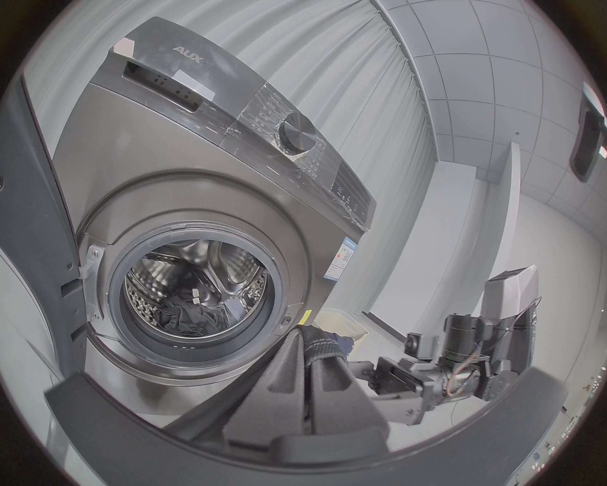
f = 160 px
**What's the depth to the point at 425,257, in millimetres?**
1993 millimetres.

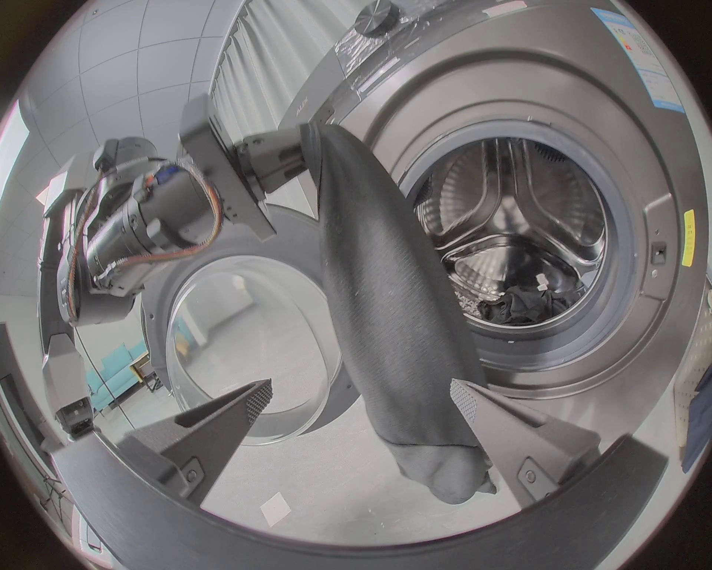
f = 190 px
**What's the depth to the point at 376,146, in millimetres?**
222 millimetres.

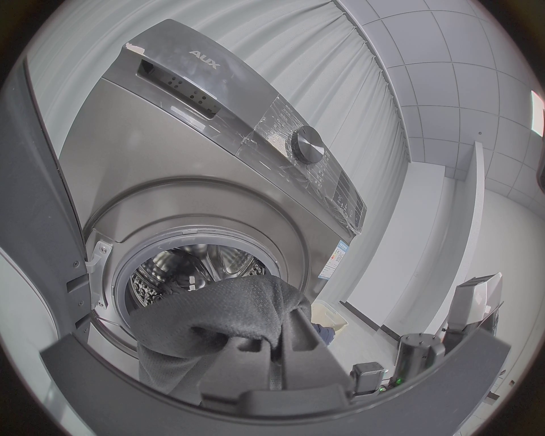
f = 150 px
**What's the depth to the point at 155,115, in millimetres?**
114 millimetres.

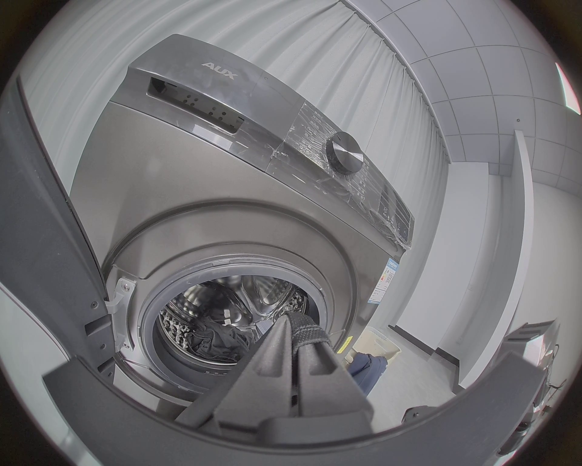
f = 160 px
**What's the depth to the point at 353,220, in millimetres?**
230 millimetres.

